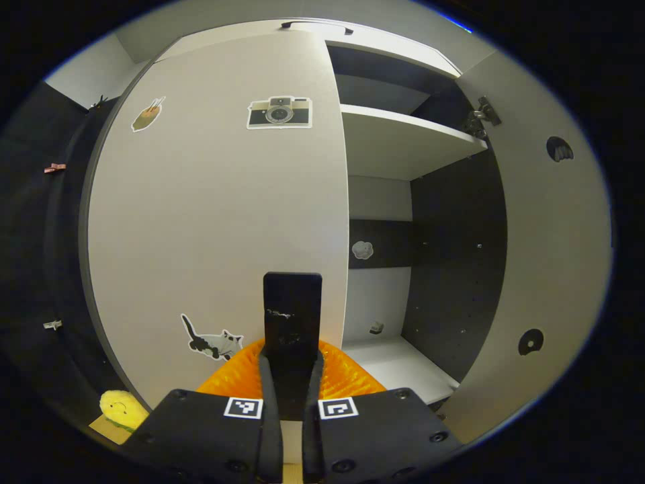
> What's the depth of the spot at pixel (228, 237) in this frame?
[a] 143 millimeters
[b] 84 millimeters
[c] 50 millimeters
[a]
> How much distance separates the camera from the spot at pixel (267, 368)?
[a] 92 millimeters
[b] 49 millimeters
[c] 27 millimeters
[a]
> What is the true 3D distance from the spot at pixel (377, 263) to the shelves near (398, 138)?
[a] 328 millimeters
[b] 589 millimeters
[a]
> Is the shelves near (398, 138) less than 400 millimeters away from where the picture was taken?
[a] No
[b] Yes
[b]
